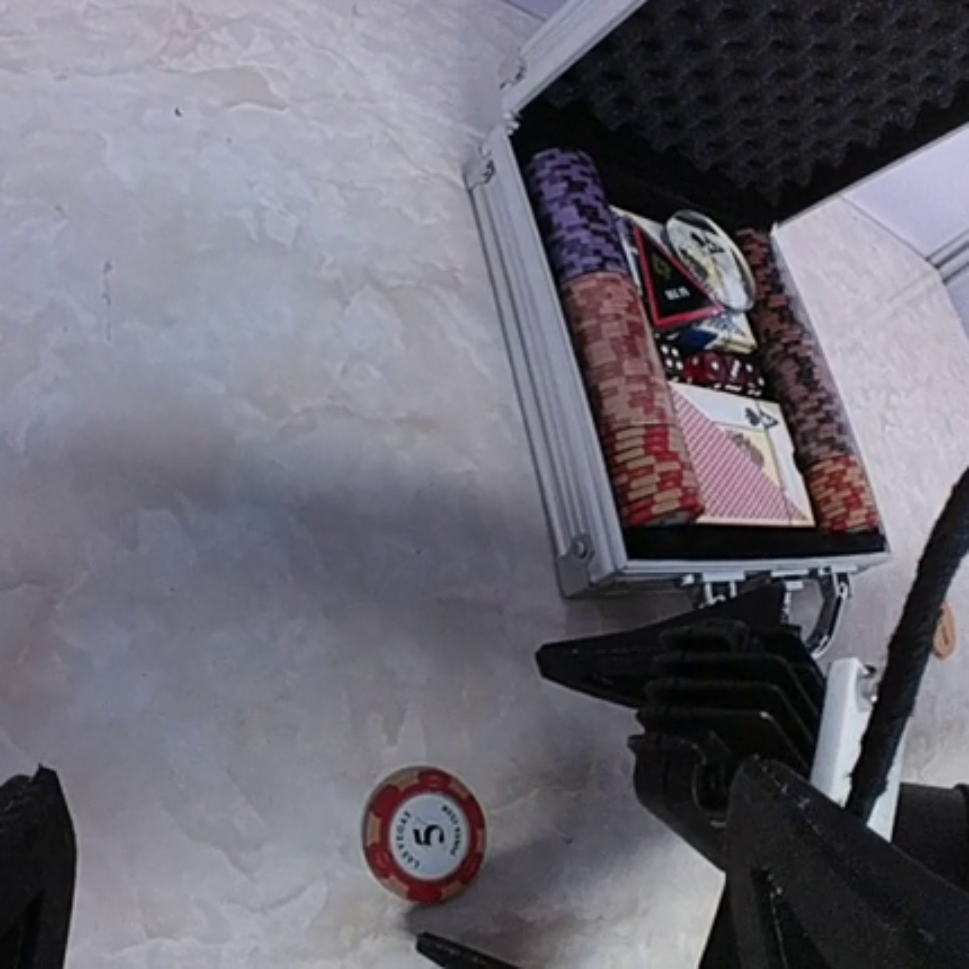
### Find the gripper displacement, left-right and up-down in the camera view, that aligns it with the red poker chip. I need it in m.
Shift it 0.010 m to the right and 0.111 m down.

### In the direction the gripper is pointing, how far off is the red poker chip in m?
0.076 m or so.

